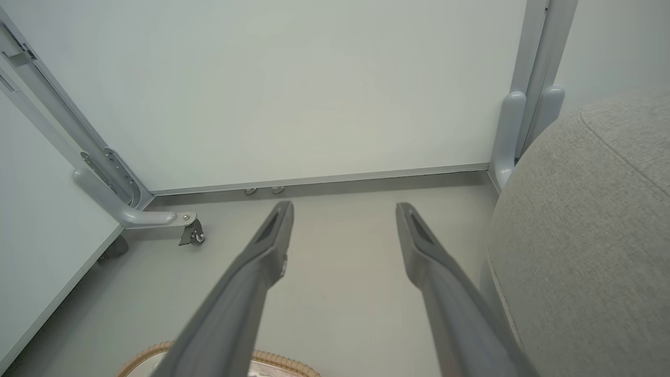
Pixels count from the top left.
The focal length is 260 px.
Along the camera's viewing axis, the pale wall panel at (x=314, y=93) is 51.3 centimeters out.
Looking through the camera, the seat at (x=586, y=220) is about 18.7 centimeters away.
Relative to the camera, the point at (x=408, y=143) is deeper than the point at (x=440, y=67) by 10.5 centimeters.
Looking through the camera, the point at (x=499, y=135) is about 51.6 centimeters away.
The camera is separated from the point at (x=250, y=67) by 49.4 centimeters.
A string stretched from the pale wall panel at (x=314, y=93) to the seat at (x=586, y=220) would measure 45.2 centimeters.
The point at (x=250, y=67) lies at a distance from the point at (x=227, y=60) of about 4.4 centimeters.
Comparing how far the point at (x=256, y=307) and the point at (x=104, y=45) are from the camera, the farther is the point at (x=104, y=45).
